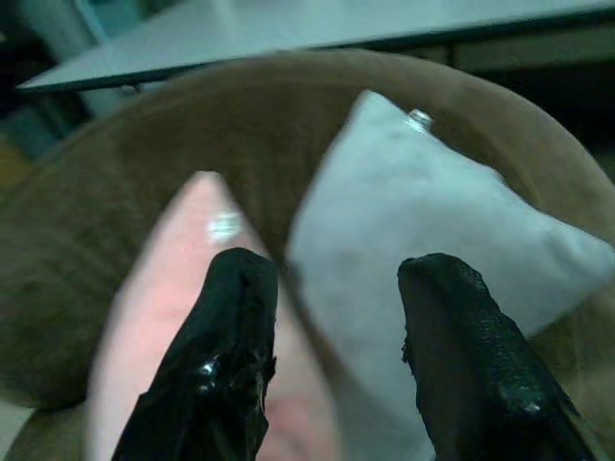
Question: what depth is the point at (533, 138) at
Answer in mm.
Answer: About 374 mm.

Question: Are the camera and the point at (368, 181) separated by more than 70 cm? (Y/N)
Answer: N

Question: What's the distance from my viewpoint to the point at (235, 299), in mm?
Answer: It's about 72 mm away.

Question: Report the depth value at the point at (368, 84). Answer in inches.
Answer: It's roughly 18.4 in from the lens.

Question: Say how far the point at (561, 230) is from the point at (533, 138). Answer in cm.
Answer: Approximately 20.2 cm.

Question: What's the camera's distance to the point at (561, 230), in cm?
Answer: Maybe 21.0 cm.

